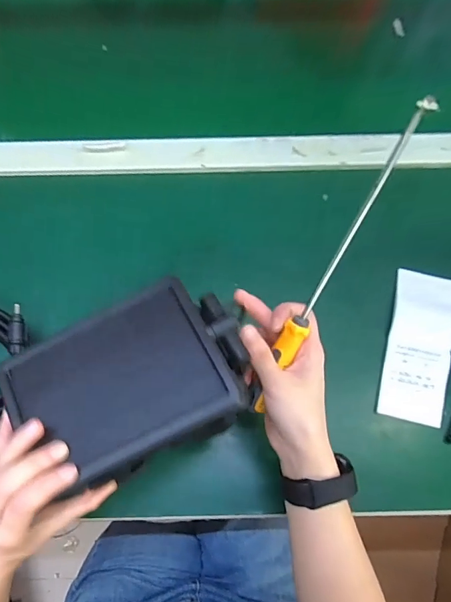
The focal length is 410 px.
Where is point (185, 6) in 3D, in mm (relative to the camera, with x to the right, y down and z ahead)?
(-102, -585, 1042)

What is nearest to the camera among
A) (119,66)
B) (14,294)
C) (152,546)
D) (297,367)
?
(297,367)

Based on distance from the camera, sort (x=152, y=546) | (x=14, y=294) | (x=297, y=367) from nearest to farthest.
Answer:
(x=297, y=367) → (x=152, y=546) → (x=14, y=294)

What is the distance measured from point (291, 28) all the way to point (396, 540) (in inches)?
46.54

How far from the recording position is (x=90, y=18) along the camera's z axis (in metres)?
0.99

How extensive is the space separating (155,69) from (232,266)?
71.2 cm

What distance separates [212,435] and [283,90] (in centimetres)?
90.2

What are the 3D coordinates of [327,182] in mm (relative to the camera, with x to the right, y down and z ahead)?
(112, -124, 550)

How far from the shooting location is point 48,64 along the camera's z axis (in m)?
0.99

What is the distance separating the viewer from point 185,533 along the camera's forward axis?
1.599ft

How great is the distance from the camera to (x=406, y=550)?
965 mm

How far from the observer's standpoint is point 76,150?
1.680 feet

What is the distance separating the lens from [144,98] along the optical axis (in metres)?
1.12

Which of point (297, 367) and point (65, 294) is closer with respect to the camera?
point (297, 367)

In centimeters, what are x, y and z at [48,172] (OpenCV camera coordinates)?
(-21.4, -14.2, 51.2)

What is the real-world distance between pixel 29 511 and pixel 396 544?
104.0 centimetres

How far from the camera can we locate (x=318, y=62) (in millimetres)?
1050

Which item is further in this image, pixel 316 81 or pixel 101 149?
pixel 316 81

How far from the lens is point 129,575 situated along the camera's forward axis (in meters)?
0.43

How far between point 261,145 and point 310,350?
0.30 metres

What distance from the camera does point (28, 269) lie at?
56.5 centimetres

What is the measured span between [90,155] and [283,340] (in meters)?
0.33

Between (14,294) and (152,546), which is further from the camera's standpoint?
(14,294)
